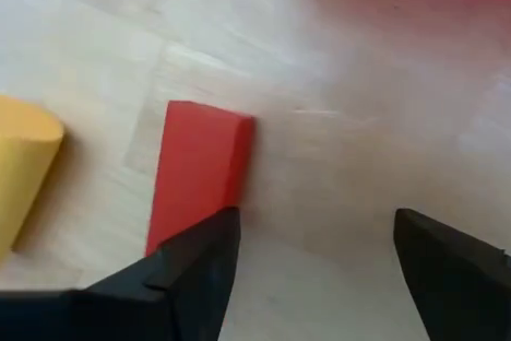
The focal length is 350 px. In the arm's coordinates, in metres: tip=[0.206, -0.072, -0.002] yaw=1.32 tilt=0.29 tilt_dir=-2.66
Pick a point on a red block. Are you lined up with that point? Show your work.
Red block: pixel (206, 138)
Where the gripper would land: (325, 207)
Gap right in the picture: about -0.037 m
Gap up in the picture: about 0.024 m
Picture right, in the arm's axes = (cos(yaw), sin(yaw)) = (cos(1.32), sin(1.32)) = (0.248, 0.969)
Picture up, in the arm's axes = (-sin(yaw), cos(yaw)) = (-0.969, 0.248)
Move = gap right * picture right + gap up * picture up = -0.037 * (0.248, 0.969) + 0.024 * (-0.969, 0.248) = (-0.032, -0.030) m
Goal = tip + move = (0.206, -0.072) + (-0.032, -0.030) = (0.174, -0.102) m
Length of the move = sqrt((-0.032)^2 + (-0.030)^2) = 0.044 m
Lined up (within 0.02 m)? 0.044 >= 0.02, so no
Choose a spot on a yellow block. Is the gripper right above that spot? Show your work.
Yellow block: pixel (0, 136)
Where the gripper would land: (325, 207)
Gap right in the picture: about -0.097 m
Gap up in the picture: about 0.025 m
Picture right, in the arm's axes = (cos(yaw), sin(yaw)) = (cos(1.32), sin(1.32)) = (0.248, 0.969)
Picture up, in the arm's axes = (-sin(yaw), cos(yaw)) = (-0.969, 0.248)
Move = gap right * picture right + gap up * picture up = -0.097 * (0.248, 0.969) + 0.025 * (-0.969, 0.248) = (-0.048, -0.088) m
Goal = tip + move = (0.206, -0.072) + (-0.048, -0.088) = (0.158, -0.160) m
Length of the move = sqrt((-0.048)^2 + (-0.088)^2) = 0.100 m
Lined up (within 0.02 m)? 0.100 >= 0.02, so no
